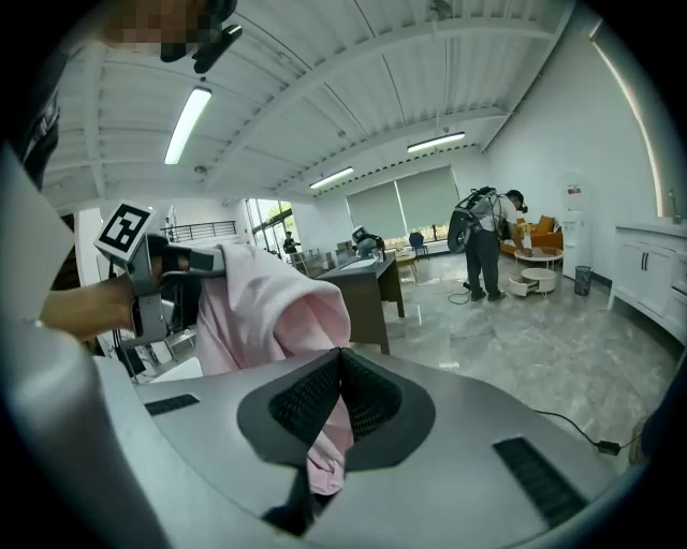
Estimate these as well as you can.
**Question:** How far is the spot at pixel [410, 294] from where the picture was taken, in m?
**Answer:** The depth is 2.337 metres.

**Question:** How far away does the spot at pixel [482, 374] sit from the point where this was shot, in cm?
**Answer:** Roughly 74.3 centimetres.

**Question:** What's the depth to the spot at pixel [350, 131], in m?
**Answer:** The camera is 2.338 metres from the spot at pixel [350, 131].

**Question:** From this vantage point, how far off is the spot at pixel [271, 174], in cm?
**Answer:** Somewhere near 314.8 centimetres.

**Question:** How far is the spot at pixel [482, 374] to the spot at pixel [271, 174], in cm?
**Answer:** I'd say 449.6 centimetres.

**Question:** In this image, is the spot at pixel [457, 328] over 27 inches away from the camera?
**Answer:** Yes

